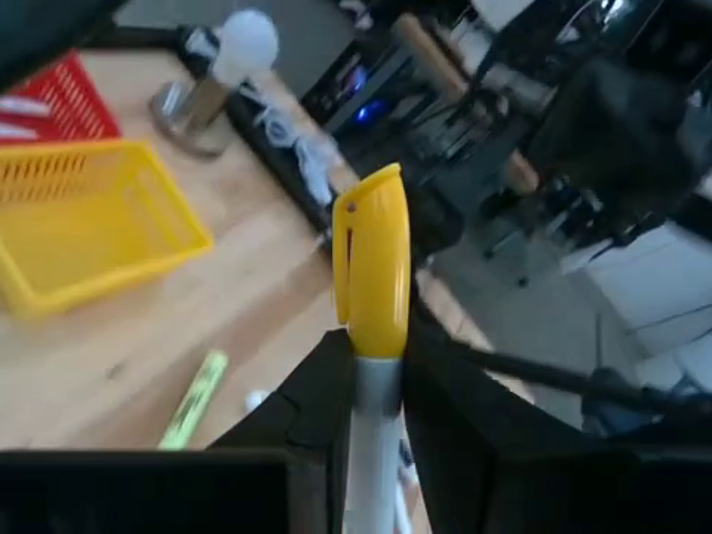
1. Can you tell how far the white barrel near (374,389) is from the camera, in mm?
Around 96 mm
2. How far off is the yellow-capped marker near (371,267) from whoever took this picture, in mm?
Around 95 mm
3. does the spot at pixel (436,246) sit closer to the lens than the spot at pixel (506,94) does
No
4. What depth would a depth sensor at the camera report for the spot at pixel (546,132), in mm?
Around 275 mm
5. What's the range from the camera to the spot at pixel (632,389), in mm?
Around 529 mm
6. What's the camera depth reading for the spot at pixel (605,306), in mm?
Around 4160 mm
